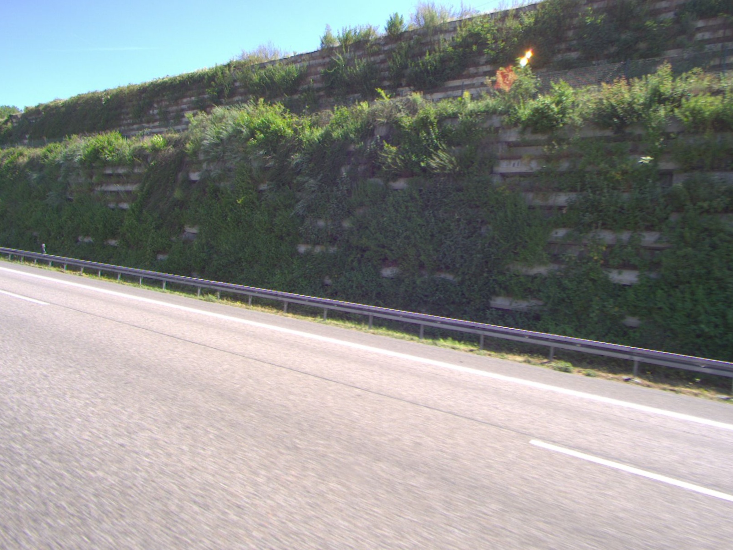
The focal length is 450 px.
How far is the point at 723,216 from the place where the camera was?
1286 centimetres

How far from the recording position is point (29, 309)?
34.9 feet

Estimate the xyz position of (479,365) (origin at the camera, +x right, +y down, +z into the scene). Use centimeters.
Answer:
(267, 203, 1046)

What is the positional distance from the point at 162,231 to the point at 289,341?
20186 millimetres

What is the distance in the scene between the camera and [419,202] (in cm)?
1828

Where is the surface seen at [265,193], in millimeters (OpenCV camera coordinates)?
(-5184, -4059, 23752)

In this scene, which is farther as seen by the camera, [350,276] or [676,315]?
[350,276]

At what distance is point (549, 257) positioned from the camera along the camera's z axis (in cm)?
1508

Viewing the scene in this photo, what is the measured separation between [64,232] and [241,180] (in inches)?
710

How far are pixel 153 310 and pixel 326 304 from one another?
215 inches

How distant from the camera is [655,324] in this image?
13.0 metres

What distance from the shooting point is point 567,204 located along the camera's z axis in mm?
15504

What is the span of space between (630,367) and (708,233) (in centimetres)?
454

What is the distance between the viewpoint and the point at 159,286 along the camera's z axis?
25.0m

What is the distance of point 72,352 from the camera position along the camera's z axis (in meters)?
6.78

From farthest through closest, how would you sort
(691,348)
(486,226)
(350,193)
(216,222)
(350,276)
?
(216,222), (350,193), (350,276), (486,226), (691,348)

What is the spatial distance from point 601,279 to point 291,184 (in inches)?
582

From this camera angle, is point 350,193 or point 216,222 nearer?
point 350,193

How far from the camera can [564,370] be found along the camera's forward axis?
35.8 feet

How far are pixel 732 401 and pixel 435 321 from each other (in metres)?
7.37

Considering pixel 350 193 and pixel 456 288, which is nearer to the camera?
pixel 456 288

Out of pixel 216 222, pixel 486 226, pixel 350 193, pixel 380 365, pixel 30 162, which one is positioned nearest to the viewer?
pixel 380 365

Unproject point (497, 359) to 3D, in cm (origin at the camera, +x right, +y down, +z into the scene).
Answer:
(348, 216, 1179)
